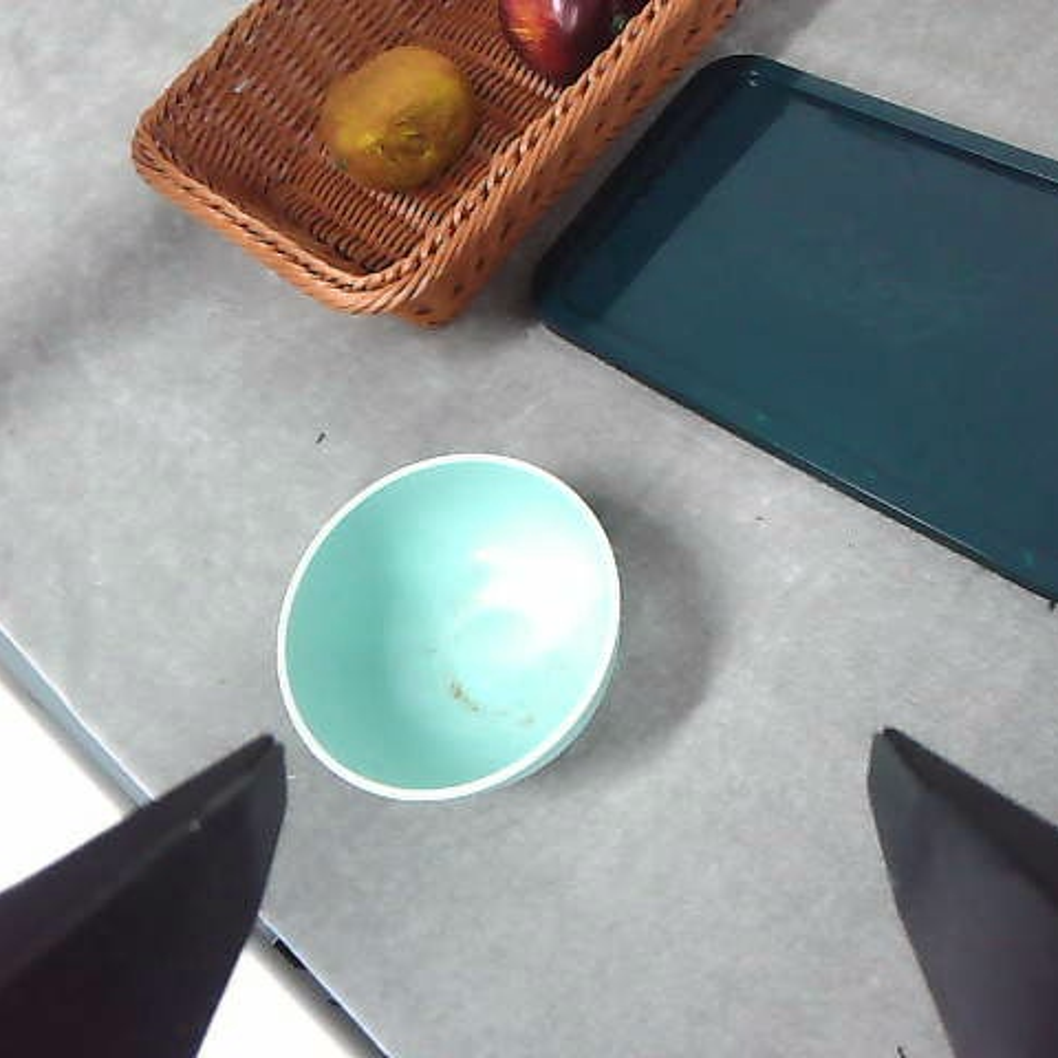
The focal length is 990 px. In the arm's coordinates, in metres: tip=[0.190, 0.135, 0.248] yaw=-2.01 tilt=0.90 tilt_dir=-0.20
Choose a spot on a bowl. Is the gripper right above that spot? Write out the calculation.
Bowl: pixel (448, 624)
Where the gripper would land: (773, 948)
Error right in the picture ≈ -0.116 m
Error up in the picture ≈ 0.117 m
Picture right, in the arm's axes = (cos(yaw), sin(yaw)) = (cos(-2.01), sin(-2.01)) = (-0.425, -0.905)
Picture up, in the arm's axes = (-sin(yaw), cos(yaw)) = (0.905, -0.425)
Move = error right × picture right + error up × picture up = -0.116 × (-0.425, -0.905) + 0.117 × (0.905, -0.425) = (0.155, 0.055) m
New position = tip + move = (0.190, 0.135) + (0.155, 0.055) = (0.345, 0.190) m
Distance to move = √(0.155² + 0.055²) = 0.164 m
Lined up (within 0.02 m)? 0.164 ≥ 0.02, so no
